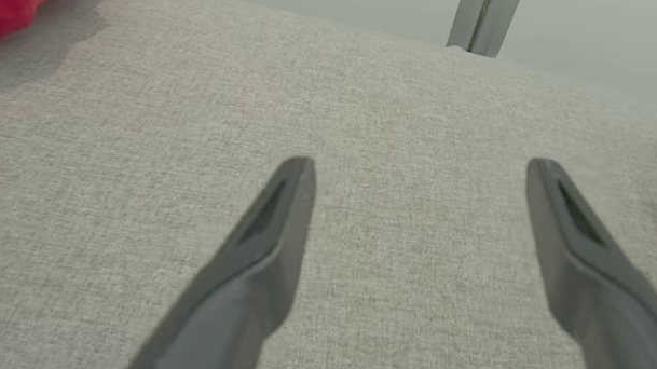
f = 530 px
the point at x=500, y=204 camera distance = 26 centimetres
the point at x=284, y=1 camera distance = 69 centimetres
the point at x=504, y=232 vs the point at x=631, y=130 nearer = the point at x=504, y=232
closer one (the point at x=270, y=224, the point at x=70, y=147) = the point at x=270, y=224
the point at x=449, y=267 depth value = 22 centimetres
